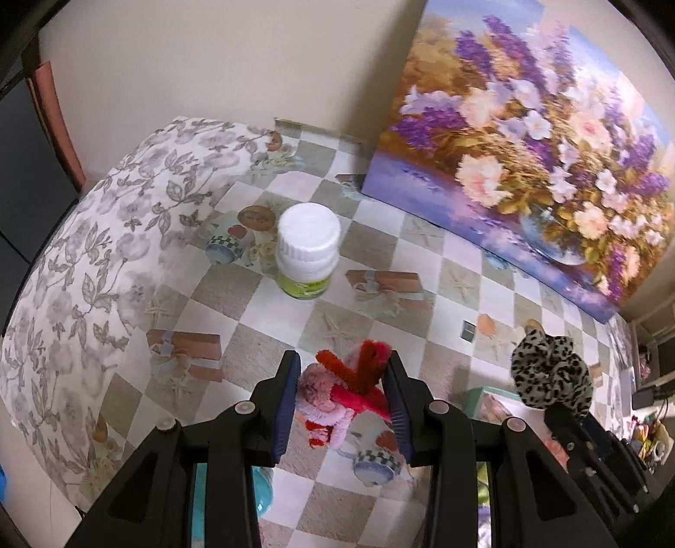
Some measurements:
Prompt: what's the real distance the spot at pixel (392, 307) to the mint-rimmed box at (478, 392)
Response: roughly 14.1 cm

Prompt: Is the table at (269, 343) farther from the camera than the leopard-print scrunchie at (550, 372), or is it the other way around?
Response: the table

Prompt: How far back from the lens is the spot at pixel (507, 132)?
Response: roughly 25.6 cm

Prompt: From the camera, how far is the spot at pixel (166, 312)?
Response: roughly 25.6 cm

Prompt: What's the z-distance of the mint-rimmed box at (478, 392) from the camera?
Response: roughly 23.5 cm

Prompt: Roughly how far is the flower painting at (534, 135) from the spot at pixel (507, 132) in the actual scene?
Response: roughly 4.1 cm

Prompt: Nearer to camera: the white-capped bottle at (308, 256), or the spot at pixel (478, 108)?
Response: the white-capped bottle at (308, 256)

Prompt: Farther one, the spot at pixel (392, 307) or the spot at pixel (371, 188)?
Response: the spot at pixel (371, 188)

